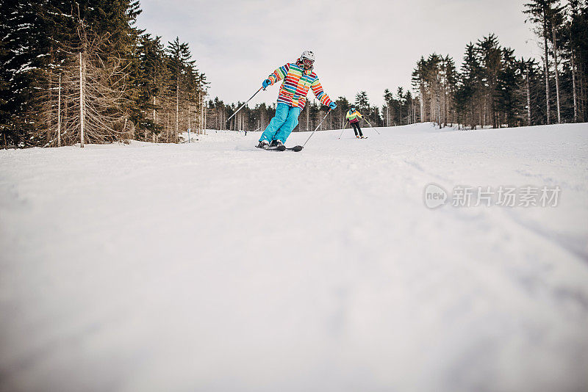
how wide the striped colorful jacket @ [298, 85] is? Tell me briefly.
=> 0.63 m
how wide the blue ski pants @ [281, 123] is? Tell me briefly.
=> 0.37 m
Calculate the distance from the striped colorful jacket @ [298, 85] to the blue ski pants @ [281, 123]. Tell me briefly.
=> Roughly 0.65 m.
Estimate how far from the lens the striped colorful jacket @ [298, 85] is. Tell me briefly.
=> It's about 4.46 m away.
